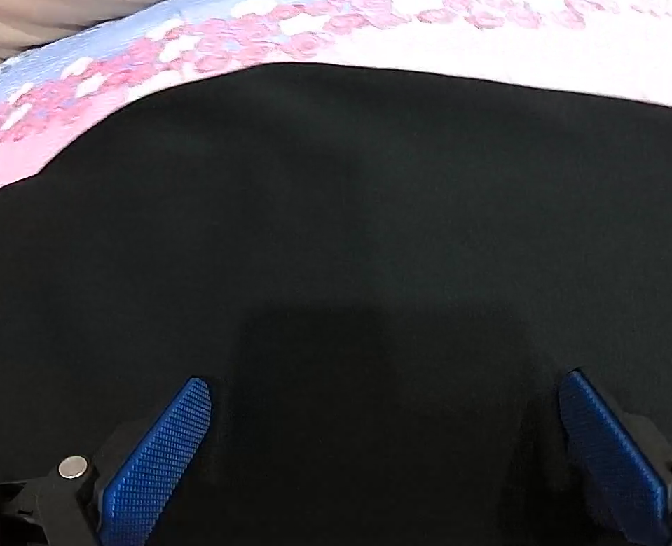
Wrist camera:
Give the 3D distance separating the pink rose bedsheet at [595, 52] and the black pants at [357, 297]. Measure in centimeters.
About 22.6 cm apart.
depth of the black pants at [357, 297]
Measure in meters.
Around 0.140 m.
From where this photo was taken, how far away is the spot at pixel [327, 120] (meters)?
It's about 0.182 m away.
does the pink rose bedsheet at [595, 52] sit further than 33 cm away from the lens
no
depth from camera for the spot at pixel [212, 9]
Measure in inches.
That's 13.0 in.
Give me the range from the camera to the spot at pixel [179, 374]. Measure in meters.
I'd say 0.134 m.
